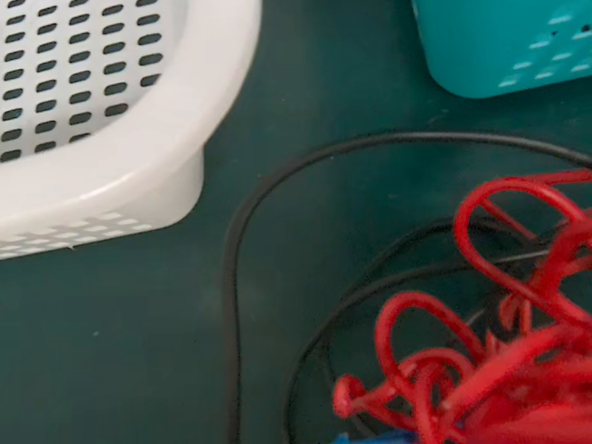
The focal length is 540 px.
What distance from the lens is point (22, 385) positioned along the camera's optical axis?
0.18 m

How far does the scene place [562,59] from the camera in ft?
0.56

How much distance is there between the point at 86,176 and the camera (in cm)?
8.7

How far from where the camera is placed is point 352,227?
0.19 metres

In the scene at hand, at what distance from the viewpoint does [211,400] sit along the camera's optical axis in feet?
0.57

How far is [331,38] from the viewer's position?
0.22 metres

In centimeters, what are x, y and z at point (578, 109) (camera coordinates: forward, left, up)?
(19.7, -9.1, 3.4)

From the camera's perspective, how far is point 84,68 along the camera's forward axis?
21.9 centimetres

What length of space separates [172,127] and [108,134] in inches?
0.45

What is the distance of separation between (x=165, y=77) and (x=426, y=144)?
127mm

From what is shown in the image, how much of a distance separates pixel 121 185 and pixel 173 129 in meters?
0.01

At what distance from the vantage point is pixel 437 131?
19.8 cm

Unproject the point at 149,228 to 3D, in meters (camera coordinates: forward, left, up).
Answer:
(0.186, 0.054, -0.002)

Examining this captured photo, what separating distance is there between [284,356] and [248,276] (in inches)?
1.15

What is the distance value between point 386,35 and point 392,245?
7.9 centimetres

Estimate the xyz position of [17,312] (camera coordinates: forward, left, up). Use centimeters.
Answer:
(19.2, 10.8, -3.2)

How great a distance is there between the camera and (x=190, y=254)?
19.3 centimetres
